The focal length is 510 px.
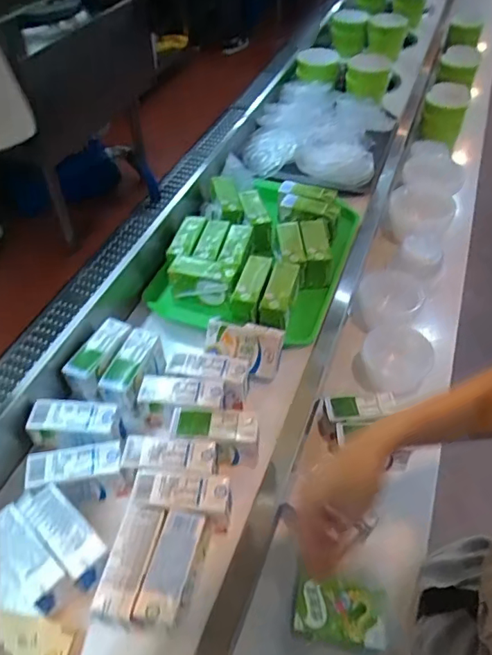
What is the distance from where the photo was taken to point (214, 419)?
63.4cm

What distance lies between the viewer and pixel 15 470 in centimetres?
67.0

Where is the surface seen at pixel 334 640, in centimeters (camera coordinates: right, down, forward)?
(10.4, 36.8, 60.5)

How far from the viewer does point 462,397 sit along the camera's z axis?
1.613 ft

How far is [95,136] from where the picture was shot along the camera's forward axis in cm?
209.3

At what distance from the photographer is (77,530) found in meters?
0.54

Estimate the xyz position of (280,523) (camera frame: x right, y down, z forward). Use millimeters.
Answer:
(44, 253, 662)

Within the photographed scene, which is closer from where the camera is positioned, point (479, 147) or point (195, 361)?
point (195, 361)

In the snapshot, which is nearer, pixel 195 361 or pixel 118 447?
pixel 118 447

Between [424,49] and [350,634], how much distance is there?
1504mm

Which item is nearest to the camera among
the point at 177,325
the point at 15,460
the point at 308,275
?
the point at 15,460

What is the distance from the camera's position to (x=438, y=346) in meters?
0.90

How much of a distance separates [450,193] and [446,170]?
2.79 inches

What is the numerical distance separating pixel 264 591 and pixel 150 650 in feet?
0.51

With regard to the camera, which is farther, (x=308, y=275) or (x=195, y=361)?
(x=308, y=275)

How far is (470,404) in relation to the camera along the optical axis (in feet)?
1.61

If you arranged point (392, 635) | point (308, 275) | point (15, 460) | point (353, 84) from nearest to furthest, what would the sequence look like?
point (392, 635) < point (15, 460) < point (308, 275) < point (353, 84)

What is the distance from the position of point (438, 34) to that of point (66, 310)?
5.006 ft

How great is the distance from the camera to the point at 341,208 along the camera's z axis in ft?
3.08

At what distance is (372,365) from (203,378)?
0.32 metres

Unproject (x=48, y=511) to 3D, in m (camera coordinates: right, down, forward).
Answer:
(-0.214, 0.199, 0.558)

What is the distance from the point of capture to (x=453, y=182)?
1176mm

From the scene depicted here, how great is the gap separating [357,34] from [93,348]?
1.31 meters
